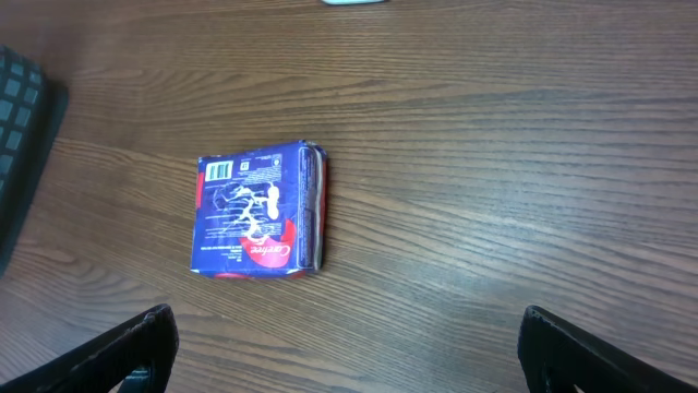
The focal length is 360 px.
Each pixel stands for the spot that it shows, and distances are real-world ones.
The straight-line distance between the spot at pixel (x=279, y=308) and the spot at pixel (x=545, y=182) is 27.4 centimetres.
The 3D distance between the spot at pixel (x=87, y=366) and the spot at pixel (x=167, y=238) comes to 40.8 centimetres.
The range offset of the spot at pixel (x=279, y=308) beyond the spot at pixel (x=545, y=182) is 6.3 centimetres.
